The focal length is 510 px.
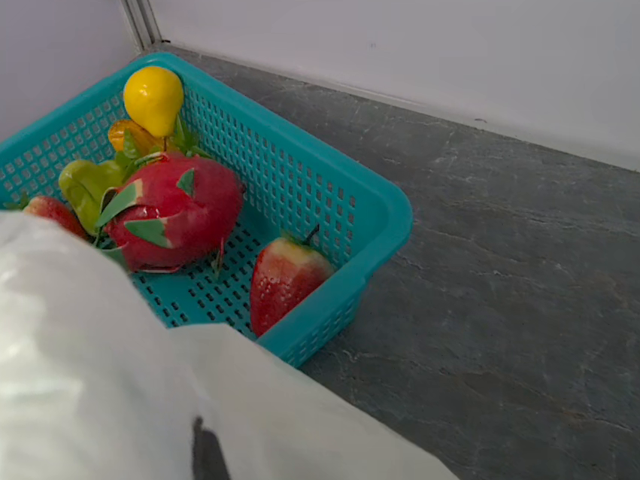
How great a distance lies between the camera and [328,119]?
566mm

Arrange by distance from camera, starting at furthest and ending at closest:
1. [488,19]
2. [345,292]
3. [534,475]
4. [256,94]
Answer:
[256,94]
[488,19]
[534,475]
[345,292]

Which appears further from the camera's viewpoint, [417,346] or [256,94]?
[256,94]

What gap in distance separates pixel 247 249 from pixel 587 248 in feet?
0.833

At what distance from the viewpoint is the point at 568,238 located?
1.461 feet

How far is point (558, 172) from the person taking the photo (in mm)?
485

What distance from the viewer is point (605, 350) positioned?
390mm

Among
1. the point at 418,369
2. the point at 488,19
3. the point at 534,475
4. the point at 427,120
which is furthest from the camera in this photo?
the point at 427,120

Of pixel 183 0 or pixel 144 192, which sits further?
pixel 183 0

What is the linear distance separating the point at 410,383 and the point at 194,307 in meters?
0.171

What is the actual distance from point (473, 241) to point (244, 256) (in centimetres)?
18.3

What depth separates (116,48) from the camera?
29.34 inches

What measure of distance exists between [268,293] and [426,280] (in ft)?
0.407

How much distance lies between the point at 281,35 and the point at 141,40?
0.287m

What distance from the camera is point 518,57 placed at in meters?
0.496

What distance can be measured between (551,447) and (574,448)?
0.011 m

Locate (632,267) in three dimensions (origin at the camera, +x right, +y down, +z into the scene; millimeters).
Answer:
(205, 13, 426)

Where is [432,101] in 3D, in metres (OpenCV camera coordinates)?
(0.112, -0.140, 0.577)

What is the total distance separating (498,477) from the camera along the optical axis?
1.140ft

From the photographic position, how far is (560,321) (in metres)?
0.403

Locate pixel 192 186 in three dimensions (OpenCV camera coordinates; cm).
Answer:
(-10.0, -3.9, 38.6)

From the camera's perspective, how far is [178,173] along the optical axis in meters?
0.394

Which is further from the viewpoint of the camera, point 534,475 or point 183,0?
point 183,0
